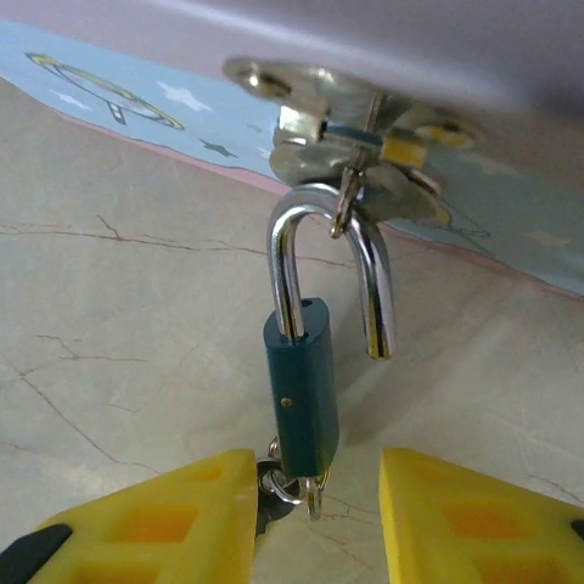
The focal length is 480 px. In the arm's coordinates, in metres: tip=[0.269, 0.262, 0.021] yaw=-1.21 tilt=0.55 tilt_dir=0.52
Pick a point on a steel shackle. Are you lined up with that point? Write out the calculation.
Steel shackle: pixel (286, 262)
Where the gripper would land: (317, 473)
Error right in the picture ≈ -0.003 m
Error up in the picture ≈ 0.038 m
Picture right, in the arm's axes = (cos(yaw), sin(yaw)) = (cos(-1.21), sin(-1.21)) = (0.353, -0.936)
Picture up, in the arm's axes = (-sin(yaw), cos(yaw)) = (0.936, 0.353)
Move = error right * picture right + error up * picture up = -0.003 * (0.353, -0.936) + 0.038 * (0.936, 0.353) = (0.035, 0.016) m
Goal = tip + move = (0.269, 0.262) + (0.035, 0.016) = (0.304, 0.278) m
Length of the move = sqrt(0.035^2 + 0.016^2) = 0.038 m
Lined up (within 0.02 m)? 0.038 >= 0.02, so no
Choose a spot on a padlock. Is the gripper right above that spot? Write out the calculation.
Padlock: pixel (301, 389)
Where the gripper would land: (317, 473)
Error right in the picture ≈ -0.002 m
Error up in the picture ≈ 0.018 m
Picture right, in the arm's axes = (cos(yaw), sin(yaw)) = (cos(-1.21), sin(-1.21)) = (0.353, -0.936)
Picture up, in the arm's axes = (-sin(yaw), cos(yaw)) = (0.936, 0.353)
Move = error right * picture right + error up * picture up = -0.002 * (0.353, -0.936) + 0.018 * (0.936, 0.353) = (0.016, 0.008) m
Goal = tip + move = (0.269, 0.262) + (0.016, 0.008) = (0.285, 0.270) m
Length of the move = sqrt(0.016^2 + 0.008^2) = 0.018 m
Lined up (within 0.02 m)? 0.018 < 0.02, so yes
